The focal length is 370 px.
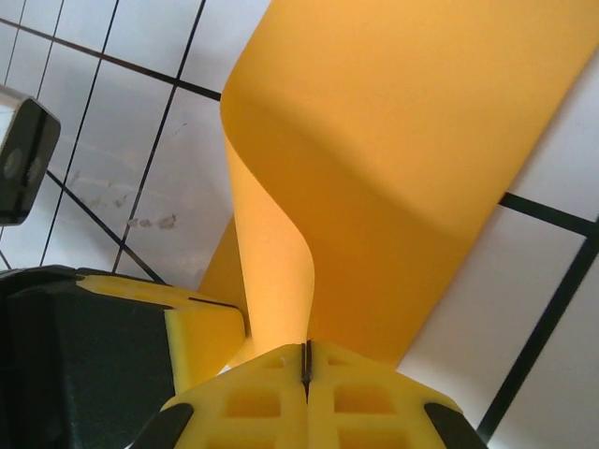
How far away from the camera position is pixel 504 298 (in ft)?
0.337

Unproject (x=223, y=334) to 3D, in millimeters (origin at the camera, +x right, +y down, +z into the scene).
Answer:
(-29, 41, 142)

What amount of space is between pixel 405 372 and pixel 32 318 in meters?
0.118

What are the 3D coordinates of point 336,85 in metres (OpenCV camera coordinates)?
(0.014, -0.052, 0.134)

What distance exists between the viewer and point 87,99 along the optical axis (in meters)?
0.266

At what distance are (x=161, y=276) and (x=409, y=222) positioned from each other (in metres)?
0.136

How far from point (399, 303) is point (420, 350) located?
0.051ft

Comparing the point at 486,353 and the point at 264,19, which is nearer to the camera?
the point at 486,353

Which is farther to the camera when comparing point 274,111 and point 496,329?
point 274,111

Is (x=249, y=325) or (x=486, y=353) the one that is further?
(x=249, y=325)

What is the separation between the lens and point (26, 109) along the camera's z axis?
0.395ft

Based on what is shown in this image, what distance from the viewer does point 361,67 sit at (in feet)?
0.426

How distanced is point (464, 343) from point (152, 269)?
0.160 metres

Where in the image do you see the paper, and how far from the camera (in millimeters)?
(411, 140), 117 millimeters

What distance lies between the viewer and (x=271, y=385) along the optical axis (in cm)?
7.0

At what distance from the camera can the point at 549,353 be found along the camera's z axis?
3.76 inches

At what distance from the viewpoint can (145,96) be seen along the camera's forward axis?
0.725 ft

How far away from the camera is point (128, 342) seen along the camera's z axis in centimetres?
11.9
